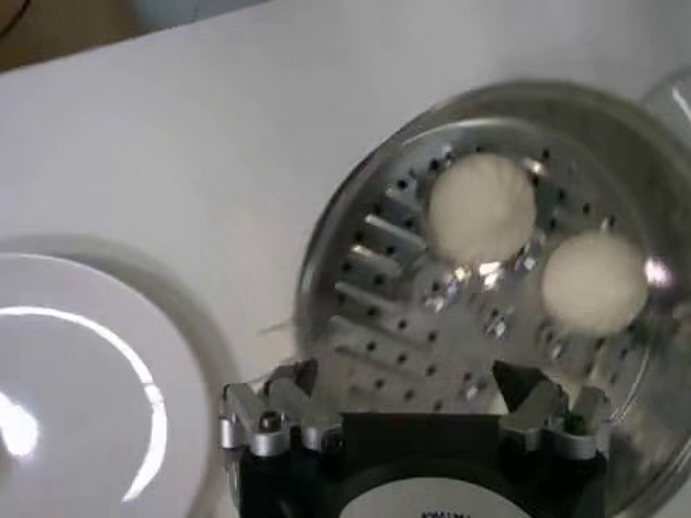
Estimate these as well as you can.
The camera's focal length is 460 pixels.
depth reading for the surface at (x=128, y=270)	44.9 cm
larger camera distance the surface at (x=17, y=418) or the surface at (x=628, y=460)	the surface at (x=17, y=418)
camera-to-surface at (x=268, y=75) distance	45.7 cm
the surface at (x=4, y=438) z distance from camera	44.3 cm
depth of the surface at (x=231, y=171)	45.6 cm
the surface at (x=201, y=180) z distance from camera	45.3 cm
